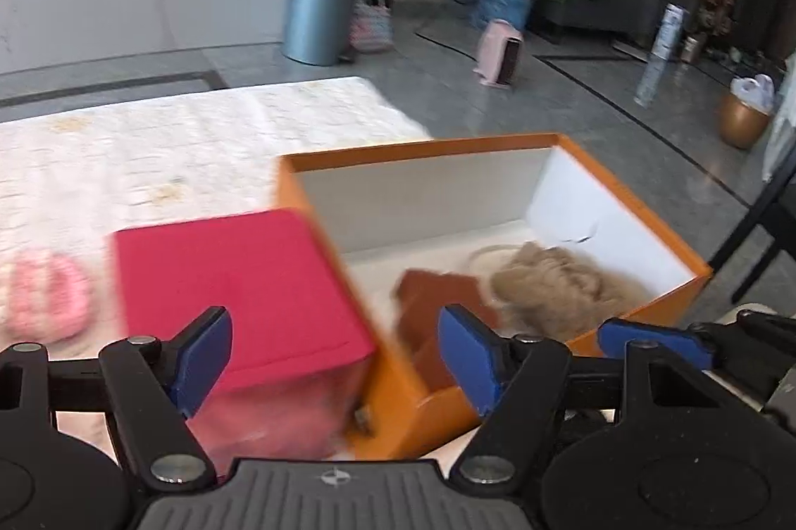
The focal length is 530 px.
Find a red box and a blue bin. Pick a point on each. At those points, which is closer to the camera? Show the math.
Red box: at (241, 284), depth ~ 27.2 cm
Blue bin: at (319, 3), depth ~ 173.0 cm
Compare the depths: 27.2 < 173.0
Closer: red box
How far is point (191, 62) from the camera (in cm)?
174.4
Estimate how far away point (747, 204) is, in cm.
161.7
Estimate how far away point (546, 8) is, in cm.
261.6
